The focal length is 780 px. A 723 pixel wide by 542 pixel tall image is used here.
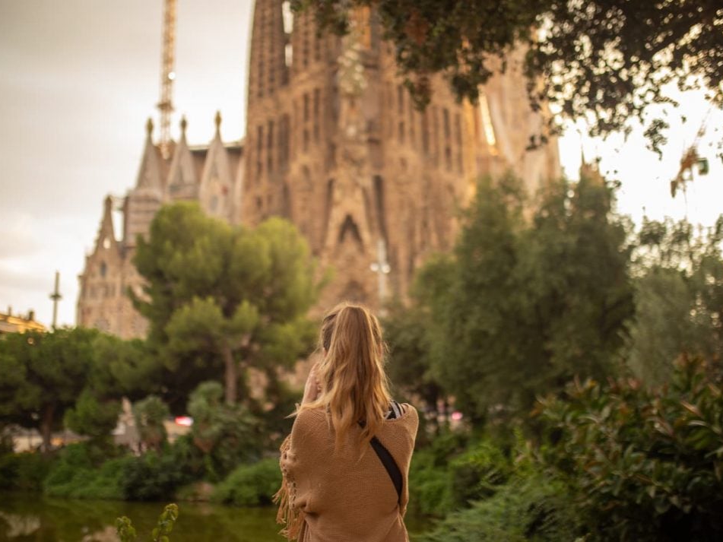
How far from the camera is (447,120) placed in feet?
125

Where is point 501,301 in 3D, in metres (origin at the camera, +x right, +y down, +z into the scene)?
(2.68, 0.58, 14.95)

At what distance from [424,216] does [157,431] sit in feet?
67.2

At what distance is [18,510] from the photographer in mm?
15049

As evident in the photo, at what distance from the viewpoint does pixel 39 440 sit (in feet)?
86.2

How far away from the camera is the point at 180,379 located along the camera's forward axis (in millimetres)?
23336

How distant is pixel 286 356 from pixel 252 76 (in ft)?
72.0

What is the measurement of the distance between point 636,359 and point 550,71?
560cm

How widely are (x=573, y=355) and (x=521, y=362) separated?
1238 mm

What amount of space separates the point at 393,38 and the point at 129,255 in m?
55.8

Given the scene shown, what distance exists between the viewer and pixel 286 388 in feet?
78.4

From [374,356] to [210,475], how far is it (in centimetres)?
1689

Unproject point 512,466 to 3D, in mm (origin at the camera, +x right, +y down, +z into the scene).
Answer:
(1594, 2058, 8224)

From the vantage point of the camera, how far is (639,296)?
1215cm

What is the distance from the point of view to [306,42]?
38379mm

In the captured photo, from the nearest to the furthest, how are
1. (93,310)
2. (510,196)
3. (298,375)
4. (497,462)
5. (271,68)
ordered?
1. (497,462)
2. (510,196)
3. (298,375)
4. (271,68)
5. (93,310)

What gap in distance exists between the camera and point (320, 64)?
124 feet

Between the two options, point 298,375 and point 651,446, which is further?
point 298,375

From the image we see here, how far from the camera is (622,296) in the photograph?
14298mm

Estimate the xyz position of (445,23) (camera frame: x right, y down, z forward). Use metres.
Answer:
(0.67, -1.97, 6.22)

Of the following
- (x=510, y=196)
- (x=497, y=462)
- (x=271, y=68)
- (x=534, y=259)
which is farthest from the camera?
(x=271, y=68)

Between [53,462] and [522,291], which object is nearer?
[522,291]

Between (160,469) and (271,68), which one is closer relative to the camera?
(160,469)
